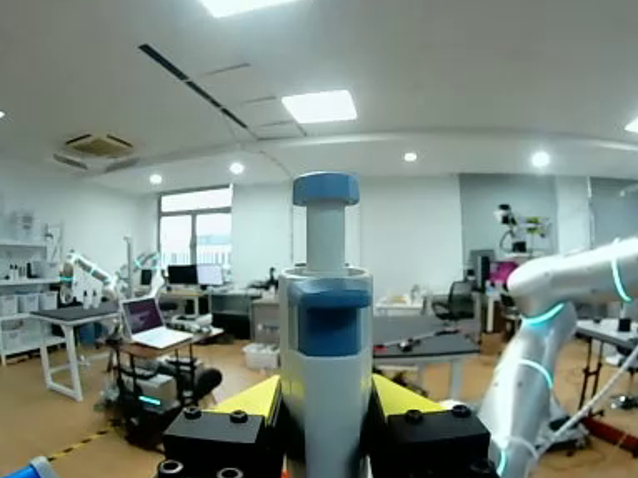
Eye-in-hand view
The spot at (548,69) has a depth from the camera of 2095 mm.
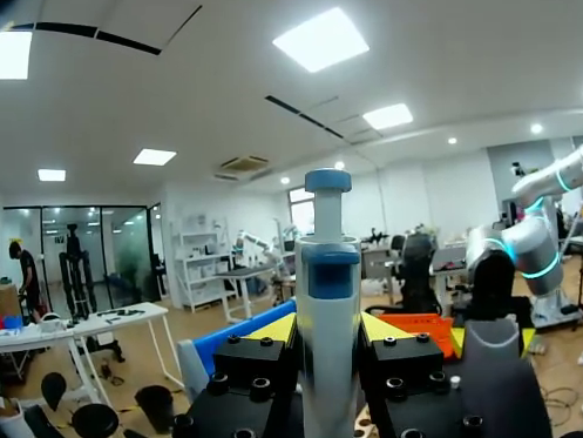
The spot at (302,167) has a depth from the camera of 4837 mm.
